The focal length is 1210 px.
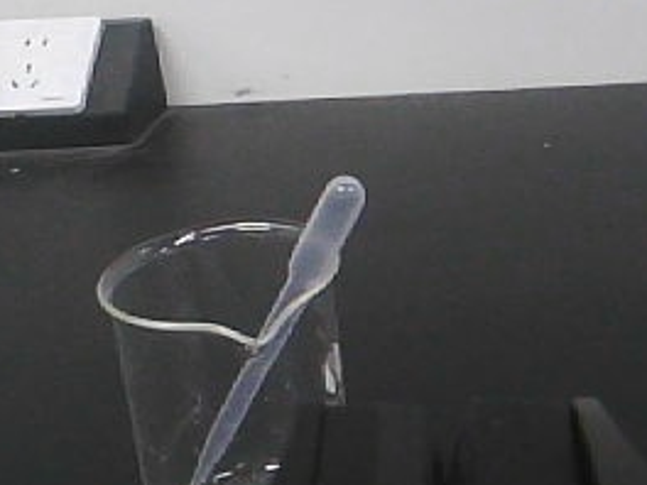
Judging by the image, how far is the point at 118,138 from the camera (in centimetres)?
83.2

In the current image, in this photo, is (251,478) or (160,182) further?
(160,182)

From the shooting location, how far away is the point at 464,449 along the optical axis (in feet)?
0.354

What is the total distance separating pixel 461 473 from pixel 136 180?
67.2cm

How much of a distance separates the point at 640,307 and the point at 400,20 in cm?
39.2

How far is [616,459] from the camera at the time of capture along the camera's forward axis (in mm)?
104

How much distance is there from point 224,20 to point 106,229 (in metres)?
0.248

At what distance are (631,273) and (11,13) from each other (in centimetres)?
53.6

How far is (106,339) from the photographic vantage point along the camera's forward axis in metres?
0.551

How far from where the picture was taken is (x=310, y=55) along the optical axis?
0.875 m

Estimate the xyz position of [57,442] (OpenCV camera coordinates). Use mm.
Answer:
(-99, 75, 477)

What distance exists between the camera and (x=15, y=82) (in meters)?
0.852

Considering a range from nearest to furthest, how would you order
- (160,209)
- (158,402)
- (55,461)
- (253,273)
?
1. (158,402)
2. (253,273)
3. (55,461)
4. (160,209)

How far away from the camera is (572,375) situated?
47.1cm

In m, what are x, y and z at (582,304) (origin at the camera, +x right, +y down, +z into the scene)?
(0.114, 0.028, 0.527)

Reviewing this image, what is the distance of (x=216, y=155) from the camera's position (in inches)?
31.13

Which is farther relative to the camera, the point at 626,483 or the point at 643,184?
the point at 643,184
